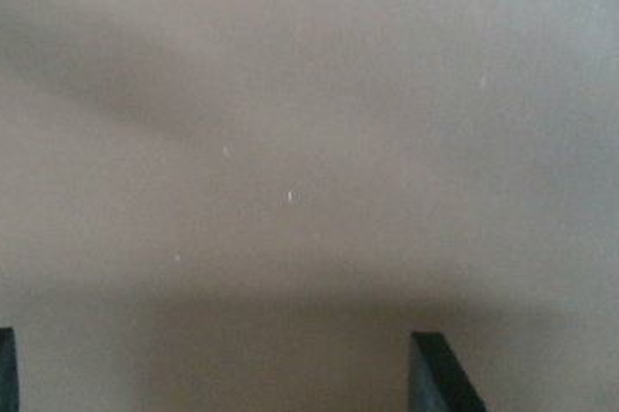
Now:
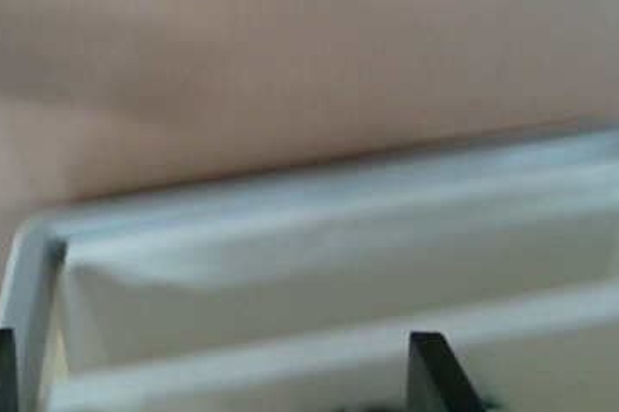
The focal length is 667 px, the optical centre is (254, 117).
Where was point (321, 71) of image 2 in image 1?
out of view
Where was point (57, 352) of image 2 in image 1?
out of view
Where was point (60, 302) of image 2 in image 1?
out of view
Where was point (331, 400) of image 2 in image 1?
out of view
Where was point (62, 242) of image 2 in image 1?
out of view
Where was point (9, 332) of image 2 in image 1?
on the gripper
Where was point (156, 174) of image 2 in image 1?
out of view
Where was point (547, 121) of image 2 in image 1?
out of view
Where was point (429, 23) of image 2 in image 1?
out of view
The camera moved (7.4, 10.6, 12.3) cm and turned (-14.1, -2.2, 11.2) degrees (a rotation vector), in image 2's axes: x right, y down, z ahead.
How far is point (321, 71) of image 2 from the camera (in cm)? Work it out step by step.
Match in image 1: out of view, so can't triangulate
Depth ≈ 26.8 cm
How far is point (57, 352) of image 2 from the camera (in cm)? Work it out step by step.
Match in image 1: out of view, so can't triangulate
Depth ≈ 24.4 cm
